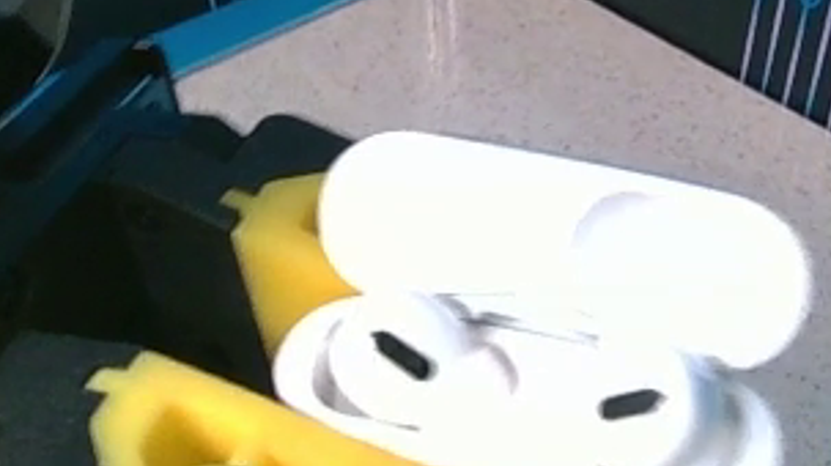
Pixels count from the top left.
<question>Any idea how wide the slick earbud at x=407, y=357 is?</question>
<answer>roughly 2.2 cm</answer>
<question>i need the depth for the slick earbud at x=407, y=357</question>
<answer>roughly 13.1 cm</answer>
